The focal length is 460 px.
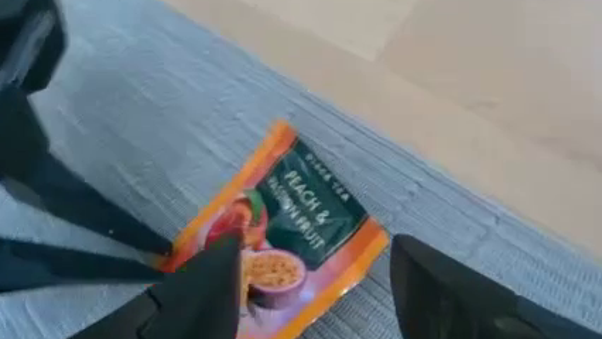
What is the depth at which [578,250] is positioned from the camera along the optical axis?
12.1 cm

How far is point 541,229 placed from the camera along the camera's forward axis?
4.97 inches

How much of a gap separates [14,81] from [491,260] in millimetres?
179

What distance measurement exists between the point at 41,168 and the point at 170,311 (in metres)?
0.126

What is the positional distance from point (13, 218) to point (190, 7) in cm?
13.5

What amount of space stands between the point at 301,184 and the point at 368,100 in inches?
1.51

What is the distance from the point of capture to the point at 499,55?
0.146m

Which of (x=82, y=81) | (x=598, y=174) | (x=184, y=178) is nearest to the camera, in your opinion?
(x=598, y=174)

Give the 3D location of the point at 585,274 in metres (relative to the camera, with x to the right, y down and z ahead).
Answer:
(0.073, 0.027, 0.120)

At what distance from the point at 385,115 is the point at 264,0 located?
7.9 cm

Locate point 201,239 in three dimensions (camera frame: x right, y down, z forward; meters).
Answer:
(-0.037, 0.026, 0.167)

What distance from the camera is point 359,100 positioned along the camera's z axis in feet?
0.543

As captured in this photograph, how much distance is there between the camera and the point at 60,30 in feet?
0.676

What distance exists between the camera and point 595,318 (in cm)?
11.7

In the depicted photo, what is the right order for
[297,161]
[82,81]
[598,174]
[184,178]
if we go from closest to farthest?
[598,174]
[297,161]
[184,178]
[82,81]

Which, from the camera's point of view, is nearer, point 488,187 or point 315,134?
point 488,187

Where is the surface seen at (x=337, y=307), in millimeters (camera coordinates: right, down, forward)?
(11, 42, 139)

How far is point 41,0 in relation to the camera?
0.179m

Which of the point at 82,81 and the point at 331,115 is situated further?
the point at 82,81

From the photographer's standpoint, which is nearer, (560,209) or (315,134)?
(560,209)

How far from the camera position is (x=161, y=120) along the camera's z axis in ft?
0.656

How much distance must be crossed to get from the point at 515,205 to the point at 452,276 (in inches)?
2.33

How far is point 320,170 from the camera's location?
0.156 m
